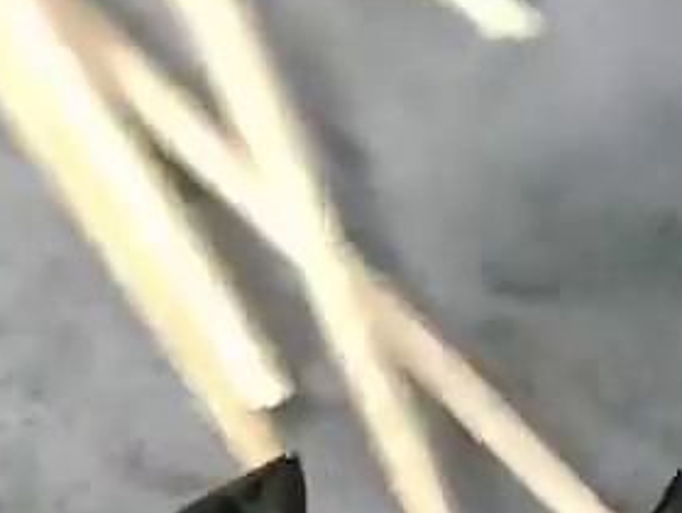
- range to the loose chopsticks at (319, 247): 14 cm
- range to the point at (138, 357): 15 cm
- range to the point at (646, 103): 14 cm
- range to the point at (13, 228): 15 cm
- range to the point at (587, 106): 14 cm
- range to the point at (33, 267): 15 cm
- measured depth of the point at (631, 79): 14 cm
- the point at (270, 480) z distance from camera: 12 cm
